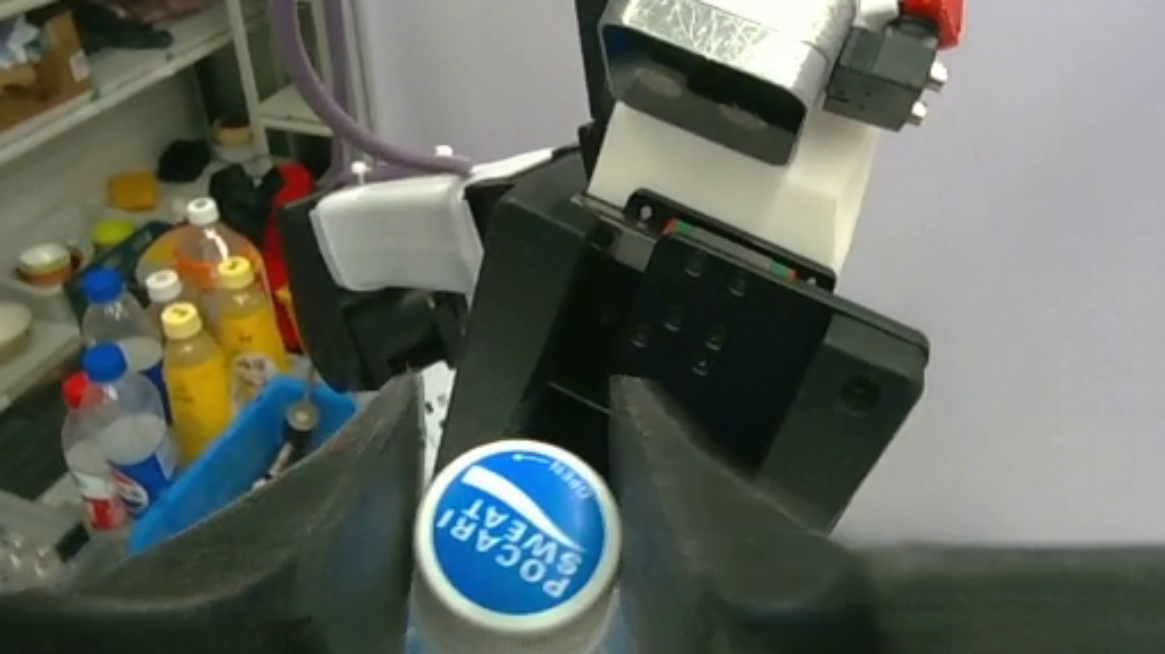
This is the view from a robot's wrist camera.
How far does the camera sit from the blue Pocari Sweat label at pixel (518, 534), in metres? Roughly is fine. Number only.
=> 0.12
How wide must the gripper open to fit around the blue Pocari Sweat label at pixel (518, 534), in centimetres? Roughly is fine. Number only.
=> 2
